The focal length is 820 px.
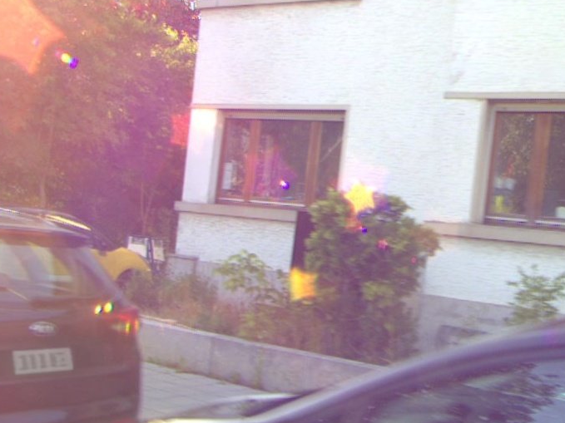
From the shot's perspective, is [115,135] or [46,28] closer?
[46,28]

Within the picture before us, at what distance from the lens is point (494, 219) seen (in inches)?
360

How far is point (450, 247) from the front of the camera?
9297 mm

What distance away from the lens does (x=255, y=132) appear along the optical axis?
12574 millimetres

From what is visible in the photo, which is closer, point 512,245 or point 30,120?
point 512,245

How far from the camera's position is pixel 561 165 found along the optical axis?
493 inches

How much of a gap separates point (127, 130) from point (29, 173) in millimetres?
2731

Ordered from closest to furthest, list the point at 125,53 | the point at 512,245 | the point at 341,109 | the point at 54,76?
the point at 512,245 < the point at 341,109 < the point at 54,76 < the point at 125,53

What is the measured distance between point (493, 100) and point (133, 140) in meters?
12.4

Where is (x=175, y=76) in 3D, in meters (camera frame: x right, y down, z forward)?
(-2.09, -2.65, 18.00)

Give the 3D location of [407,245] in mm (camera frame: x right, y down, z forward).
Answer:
(1126, 287, 7310)

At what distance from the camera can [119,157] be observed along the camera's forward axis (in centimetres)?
1835

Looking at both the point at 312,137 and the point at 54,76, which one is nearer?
the point at 312,137

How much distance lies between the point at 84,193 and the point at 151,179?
1933 mm

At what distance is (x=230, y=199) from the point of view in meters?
12.8

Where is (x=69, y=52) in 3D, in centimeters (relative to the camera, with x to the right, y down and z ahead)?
(-376, -275, 1645)

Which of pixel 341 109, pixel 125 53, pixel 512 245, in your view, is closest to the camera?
pixel 512 245

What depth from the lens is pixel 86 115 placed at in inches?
660

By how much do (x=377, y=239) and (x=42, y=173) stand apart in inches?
457

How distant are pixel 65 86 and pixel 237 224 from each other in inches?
209

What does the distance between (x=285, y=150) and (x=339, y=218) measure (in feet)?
22.0

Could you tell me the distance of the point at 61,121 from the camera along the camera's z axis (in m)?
16.4

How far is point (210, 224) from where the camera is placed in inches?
502
